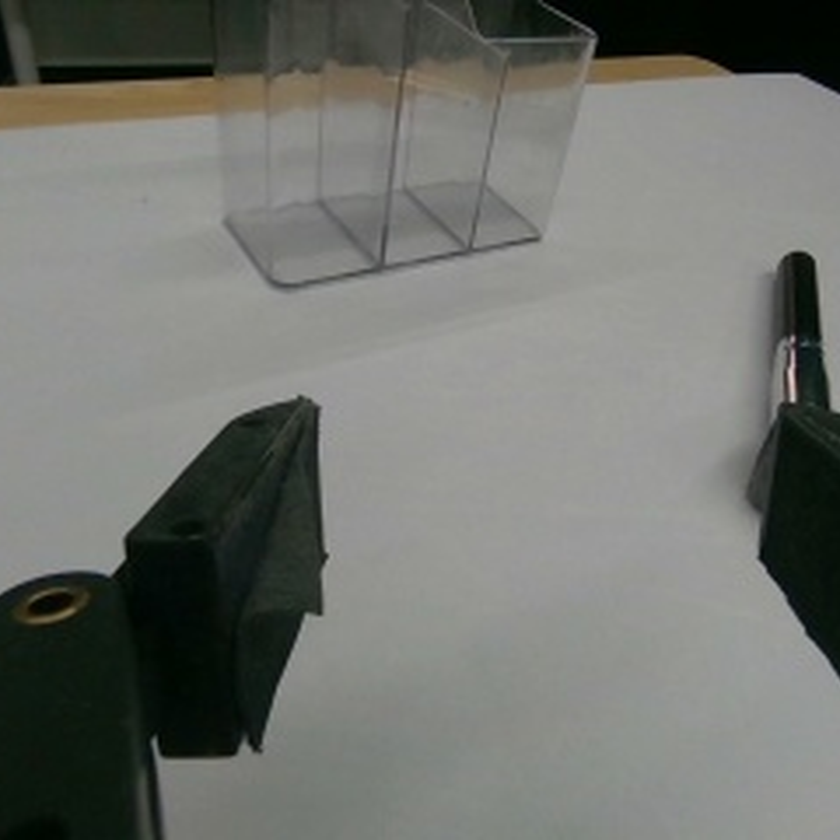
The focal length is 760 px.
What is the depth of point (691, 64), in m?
0.666
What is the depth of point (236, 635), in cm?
7.1
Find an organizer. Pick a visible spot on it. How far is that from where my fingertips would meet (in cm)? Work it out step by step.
Where the fingertips would meet: pixel (534, 471), depth ≈ 11.4 cm
Organizer: pixel (400, 99), depth ≈ 24.4 cm
Ahead = object depth − fingertip depth = 24.4 − 11.4 = 13.0 cm
Right of the fingertips ≈ -3.2 cm
Down from the fingertips ≈ -11.1 cm
Total distance = √(ahead² + right² + down²) = √(13.0² + (-3.2)² + (-11.1)²) = 17.4 cm
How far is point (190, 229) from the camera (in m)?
0.297
